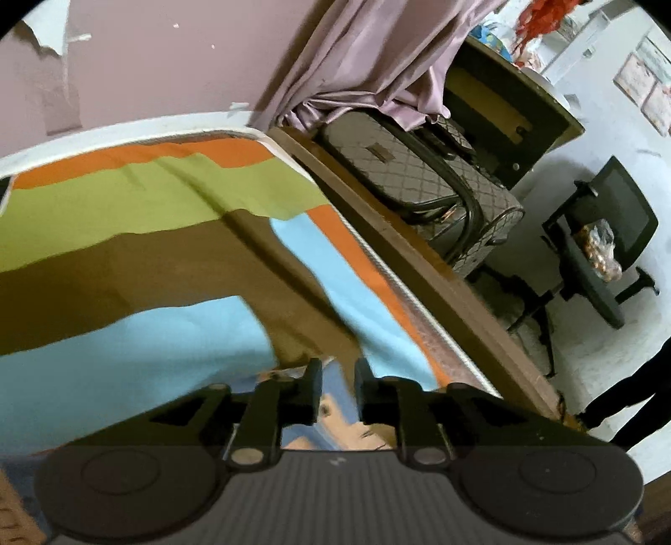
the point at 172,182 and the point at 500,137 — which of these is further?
the point at 500,137

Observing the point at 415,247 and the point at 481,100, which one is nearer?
the point at 415,247

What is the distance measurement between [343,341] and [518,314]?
4.842ft

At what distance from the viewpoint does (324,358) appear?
22.8cm

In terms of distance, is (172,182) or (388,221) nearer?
(172,182)

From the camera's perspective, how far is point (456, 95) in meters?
0.516

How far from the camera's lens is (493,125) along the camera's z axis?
1.647ft

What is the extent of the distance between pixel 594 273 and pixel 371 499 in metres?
1.458

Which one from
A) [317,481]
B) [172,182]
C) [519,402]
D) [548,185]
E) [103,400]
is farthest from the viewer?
[548,185]

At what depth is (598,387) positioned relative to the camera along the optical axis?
1.403 meters

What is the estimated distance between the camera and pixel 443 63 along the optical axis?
16.23 inches

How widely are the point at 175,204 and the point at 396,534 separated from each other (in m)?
0.259

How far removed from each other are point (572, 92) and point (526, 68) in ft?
3.649

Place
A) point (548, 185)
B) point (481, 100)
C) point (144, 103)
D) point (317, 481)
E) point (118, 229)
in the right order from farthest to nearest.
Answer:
point (548, 185)
point (481, 100)
point (144, 103)
point (118, 229)
point (317, 481)

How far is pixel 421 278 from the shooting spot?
36.7cm

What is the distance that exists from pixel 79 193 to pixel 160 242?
93 millimetres

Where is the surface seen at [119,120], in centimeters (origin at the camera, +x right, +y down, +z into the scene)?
(-26.2, -20.2, 25.9)

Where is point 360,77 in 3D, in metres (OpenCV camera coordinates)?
(0.030, -0.321, 0.390)

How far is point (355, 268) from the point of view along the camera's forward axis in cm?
27.0

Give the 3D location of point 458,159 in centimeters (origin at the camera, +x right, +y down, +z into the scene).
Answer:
(19.9, -21.9, 46.5)

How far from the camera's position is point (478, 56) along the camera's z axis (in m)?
0.442

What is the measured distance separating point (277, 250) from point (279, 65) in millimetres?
341

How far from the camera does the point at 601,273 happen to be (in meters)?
1.043
